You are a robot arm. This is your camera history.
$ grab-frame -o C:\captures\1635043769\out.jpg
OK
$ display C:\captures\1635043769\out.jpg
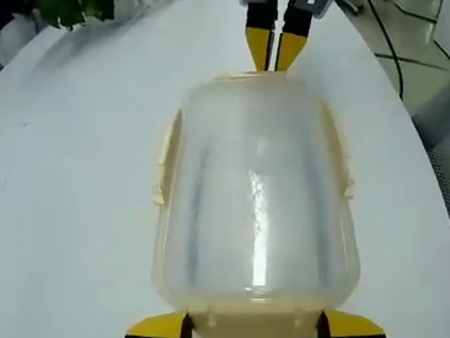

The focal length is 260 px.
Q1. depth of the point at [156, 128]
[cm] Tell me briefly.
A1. 30 cm.

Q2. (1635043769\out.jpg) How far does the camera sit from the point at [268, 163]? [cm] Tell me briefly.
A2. Roughly 21 cm from the viewpoint.

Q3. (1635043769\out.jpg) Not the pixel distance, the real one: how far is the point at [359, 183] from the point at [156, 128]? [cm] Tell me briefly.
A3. Roughly 23 cm in a straight line.

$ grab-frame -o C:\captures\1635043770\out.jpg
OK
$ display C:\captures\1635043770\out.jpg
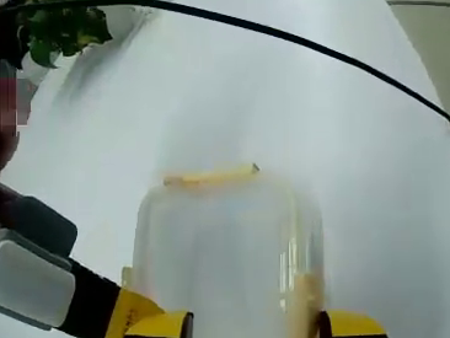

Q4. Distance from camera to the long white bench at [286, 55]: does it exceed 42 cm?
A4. no

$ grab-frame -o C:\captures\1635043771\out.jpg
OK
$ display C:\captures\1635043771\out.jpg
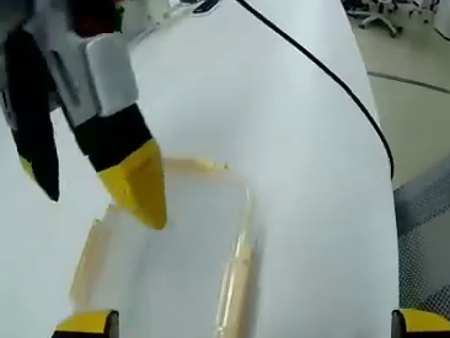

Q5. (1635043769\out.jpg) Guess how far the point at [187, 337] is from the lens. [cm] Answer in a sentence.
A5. It's about 9 cm away.

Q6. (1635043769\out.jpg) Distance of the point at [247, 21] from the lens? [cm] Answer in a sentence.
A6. The point at [247, 21] sits about 19 cm away.

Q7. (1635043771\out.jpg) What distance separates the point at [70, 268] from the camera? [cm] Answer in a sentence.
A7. The depth is 24 cm.

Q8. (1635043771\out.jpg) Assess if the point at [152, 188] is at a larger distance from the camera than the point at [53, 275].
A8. no

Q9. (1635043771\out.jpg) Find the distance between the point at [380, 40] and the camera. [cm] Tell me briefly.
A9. Maybe 200 cm.

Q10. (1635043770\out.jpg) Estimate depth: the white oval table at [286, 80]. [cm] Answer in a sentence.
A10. The depth is 27 cm.

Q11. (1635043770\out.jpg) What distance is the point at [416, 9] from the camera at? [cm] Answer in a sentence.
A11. I'd estimate 117 cm.

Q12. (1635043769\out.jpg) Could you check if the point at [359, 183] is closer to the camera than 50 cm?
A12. yes

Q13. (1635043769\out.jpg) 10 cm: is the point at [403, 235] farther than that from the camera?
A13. yes

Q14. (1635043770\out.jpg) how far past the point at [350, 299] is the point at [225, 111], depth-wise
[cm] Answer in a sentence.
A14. The point at [225, 111] sits 14 cm further back.

